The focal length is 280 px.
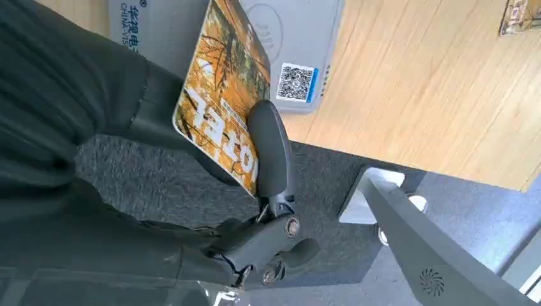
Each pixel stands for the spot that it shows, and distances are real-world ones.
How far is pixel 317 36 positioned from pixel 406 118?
0.475 ft

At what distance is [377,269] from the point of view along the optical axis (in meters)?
1.856

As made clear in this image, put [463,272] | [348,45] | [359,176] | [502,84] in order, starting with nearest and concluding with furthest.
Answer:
1. [348,45]
2. [502,84]
3. [463,272]
4. [359,176]

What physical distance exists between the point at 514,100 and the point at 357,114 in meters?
0.213

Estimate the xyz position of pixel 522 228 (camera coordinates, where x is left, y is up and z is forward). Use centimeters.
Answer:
(-223.7, -65.4, 242.8)

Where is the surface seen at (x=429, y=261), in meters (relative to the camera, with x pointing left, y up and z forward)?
(-0.590, -0.397, 1.017)

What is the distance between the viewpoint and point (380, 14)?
206 millimetres

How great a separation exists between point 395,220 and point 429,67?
107.2cm

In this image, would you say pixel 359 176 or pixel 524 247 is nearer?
pixel 359 176

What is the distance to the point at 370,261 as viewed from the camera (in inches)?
70.20

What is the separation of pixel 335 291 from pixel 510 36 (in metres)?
1.800

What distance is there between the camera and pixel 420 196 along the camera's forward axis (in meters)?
1.629

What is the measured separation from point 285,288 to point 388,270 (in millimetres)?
829

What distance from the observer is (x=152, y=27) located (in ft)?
0.466

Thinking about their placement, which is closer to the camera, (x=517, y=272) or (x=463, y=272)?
(x=463, y=272)

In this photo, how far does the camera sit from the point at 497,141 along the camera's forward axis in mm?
332

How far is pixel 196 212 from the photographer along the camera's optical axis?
3.864ft

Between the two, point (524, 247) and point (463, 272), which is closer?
point (463, 272)

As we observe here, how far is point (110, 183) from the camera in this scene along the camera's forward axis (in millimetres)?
983

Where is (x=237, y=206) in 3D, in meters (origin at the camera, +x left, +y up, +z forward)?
(0.153, -0.232, 1.249)

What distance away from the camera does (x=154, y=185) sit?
1.050 metres

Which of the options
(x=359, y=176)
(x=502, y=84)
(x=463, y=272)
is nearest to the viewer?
(x=502, y=84)

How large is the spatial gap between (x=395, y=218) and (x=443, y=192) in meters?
0.771
